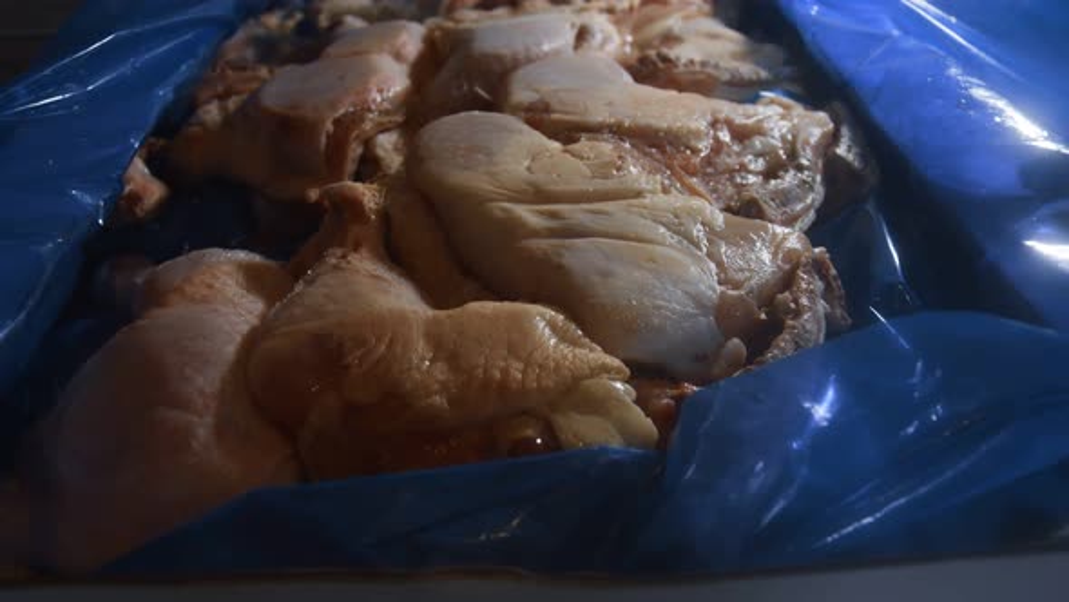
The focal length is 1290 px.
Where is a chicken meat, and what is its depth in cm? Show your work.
Location: (622, 251)
Endpoints: (412, 160), (821, 338)
Apparent size = sqrt((821 - 412)**2 + (338 - 160)**2) = 446 px
Actual size ~ 18.0 cm
Distance = focal length * actual size / apparent size = 1290 * 18.0 / 446 = 52.1 cm
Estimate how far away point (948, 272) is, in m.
0.575
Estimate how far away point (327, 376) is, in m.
0.473
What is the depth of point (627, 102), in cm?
61.2
